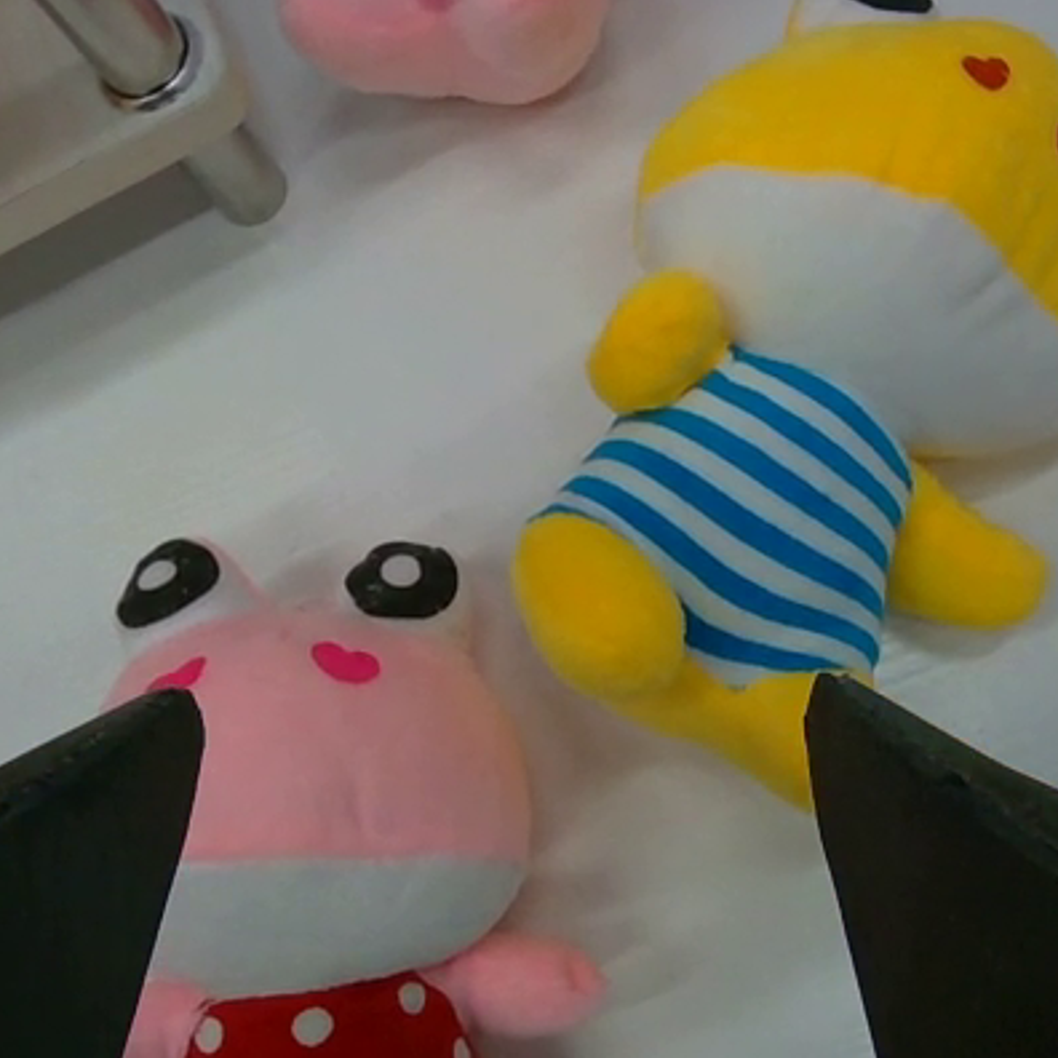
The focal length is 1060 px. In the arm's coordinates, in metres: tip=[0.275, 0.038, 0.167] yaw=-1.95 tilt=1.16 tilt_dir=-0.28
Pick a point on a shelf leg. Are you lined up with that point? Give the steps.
Shelf leg: at (118, 33)
Going straight down, the gripper lands at: (635, 787)
Error right in the image ≈ -0.110 m
Error up in the image ≈ 0.180 m
Image right, in the arm's axes = (cos(yaw), sin(yaw)) = (cos(-1.95), sin(-1.95)) = (-0.370, -0.929)
Image up, in the arm's axes = (-sin(yaw), cos(yaw)) = (0.929, -0.370)
Move = error right × image right + error up × image up = -0.110 × (-0.370, -0.929) + 0.180 × (0.929, -0.370) = (0.208, 0.036) m
Goal = tip + move = (0.275, 0.038) + (0.208, 0.036) = (0.483, 0.074) m
Length of the move = √(0.208² + 0.036²) = 0.211 m
Lined up (within 0.02 m)? 0.211 ≥ 0.02, so no
